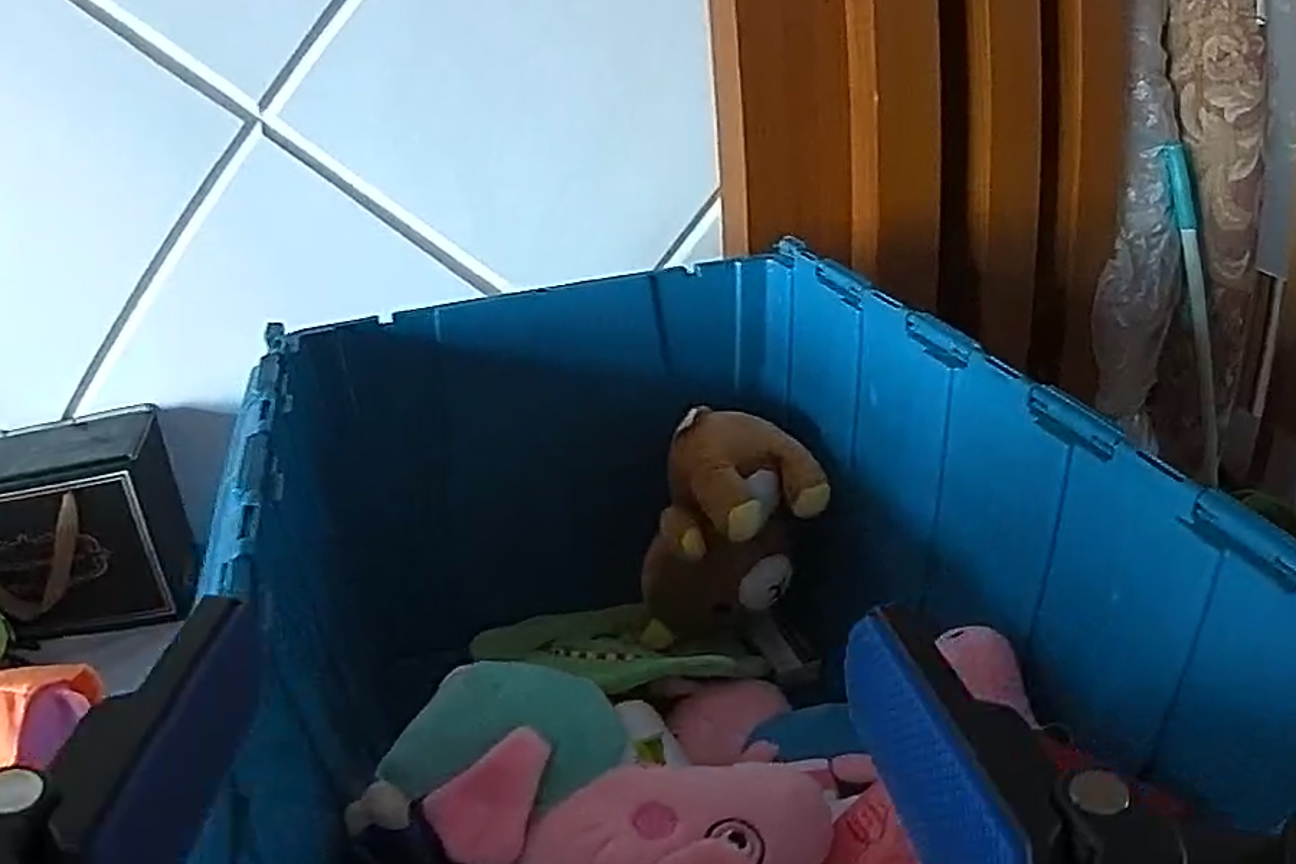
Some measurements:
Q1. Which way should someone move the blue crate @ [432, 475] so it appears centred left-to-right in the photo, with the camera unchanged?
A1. Right.

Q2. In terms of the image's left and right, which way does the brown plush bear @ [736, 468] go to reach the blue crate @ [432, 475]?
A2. Left.

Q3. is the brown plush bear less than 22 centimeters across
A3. Yes.

